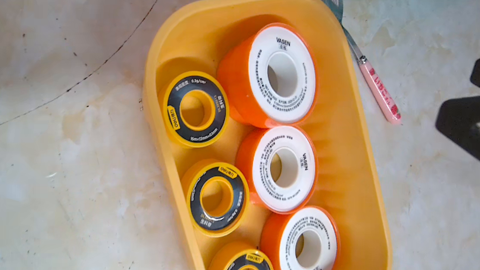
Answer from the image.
### i wonder if the orange-rimmed white spool at (x=264, y=85) is wider than 20 cm
No.

### What distance is the orange-rimmed white spool at (x=264, y=85) from the camera at in cm? Tell me briefly.
The camera is separated from the orange-rimmed white spool at (x=264, y=85) by 20 cm.

